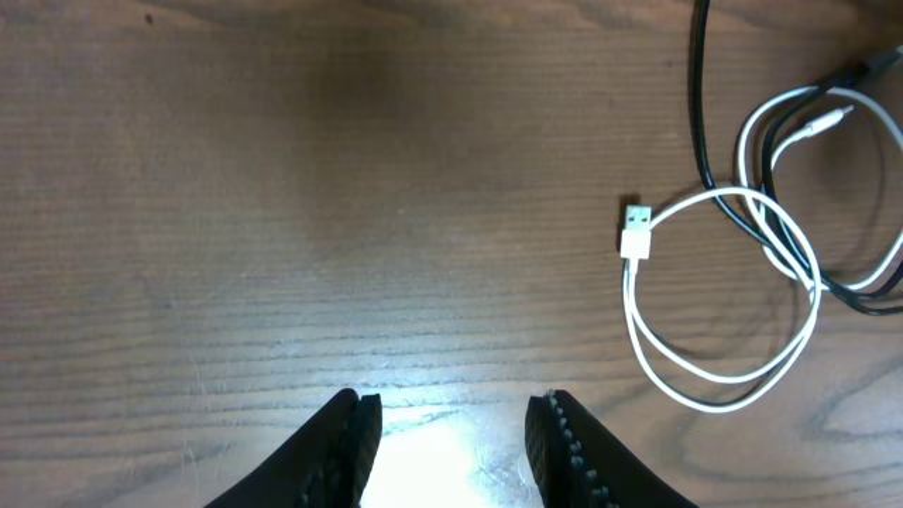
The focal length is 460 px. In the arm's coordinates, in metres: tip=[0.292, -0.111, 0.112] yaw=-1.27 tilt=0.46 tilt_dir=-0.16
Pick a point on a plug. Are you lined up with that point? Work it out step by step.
Plug: at (638, 216)
Going straight down, the gripper lands at: (396, 314)
Offset right in the image ≈ 0.122 m
Offset up in the image ≈ 0.048 m
Image right, in the arm's axes = (cos(yaw), sin(yaw)) = (cos(-1.27), sin(-1.27)) = (0.296, -0.955)
Image up, in the arm's axes = (-sin(yaw), cos(yaw)) = (0.955, 0.296)
Move = offset right × image right + offset up × image up = 0.122 × (0.296, -0.955) + 0.048 × (0.955, 0.296) = (0.082, -0.102) m
Goal = tip + move = (0.292, -0.111) + (0.082, -0.102) = (0.374, -0.213) m
Length of the move = √(0.082² + (-0.102)²) = 0.131 m
Lined up (within 0.02 m)? 0.131 ≥ 0.02, so no
